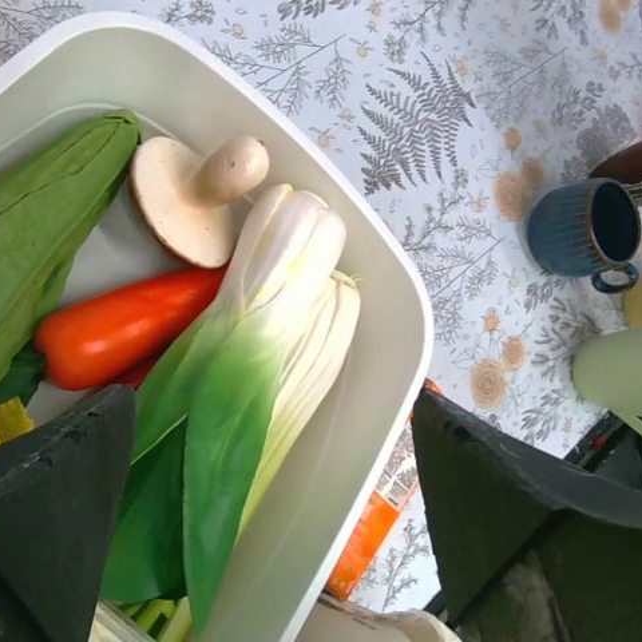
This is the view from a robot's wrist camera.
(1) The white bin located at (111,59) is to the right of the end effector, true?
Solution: No
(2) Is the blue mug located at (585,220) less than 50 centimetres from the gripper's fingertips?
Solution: Yes
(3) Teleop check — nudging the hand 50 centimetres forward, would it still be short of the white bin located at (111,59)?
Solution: No
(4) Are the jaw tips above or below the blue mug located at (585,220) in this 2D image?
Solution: Below
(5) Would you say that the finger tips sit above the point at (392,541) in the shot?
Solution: Yes
